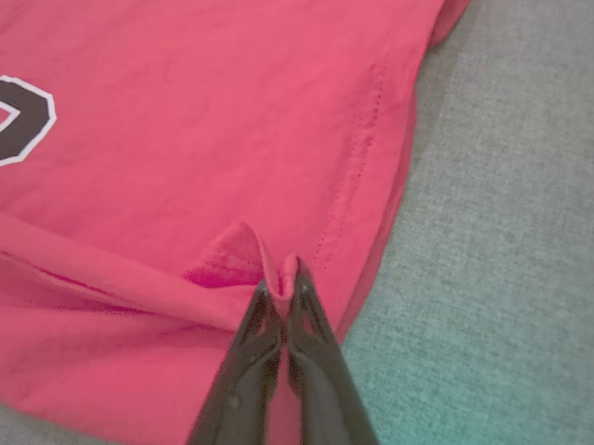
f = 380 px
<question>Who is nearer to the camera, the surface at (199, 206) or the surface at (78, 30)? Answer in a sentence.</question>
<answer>Comparing how far the surface at (199, 206) and the surface at (78, 30) are from the camera, the nearer is the surface at (199, 206).</answer>
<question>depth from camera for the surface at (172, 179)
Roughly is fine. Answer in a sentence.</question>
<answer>The distance between the camera and the surface at (172, 179) comes out to 142 millimeters.</answer>
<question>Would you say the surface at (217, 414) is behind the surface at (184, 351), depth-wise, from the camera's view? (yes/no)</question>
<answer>No</answer>
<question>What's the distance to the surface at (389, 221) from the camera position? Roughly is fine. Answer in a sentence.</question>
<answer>The range from the camera to the surface at (389, 221) is 130 millimeters.</answer>
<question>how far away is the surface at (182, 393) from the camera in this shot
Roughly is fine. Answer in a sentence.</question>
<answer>The z-distance from the camera to the surface at (182, 393) is 105 millimeters.</answer>
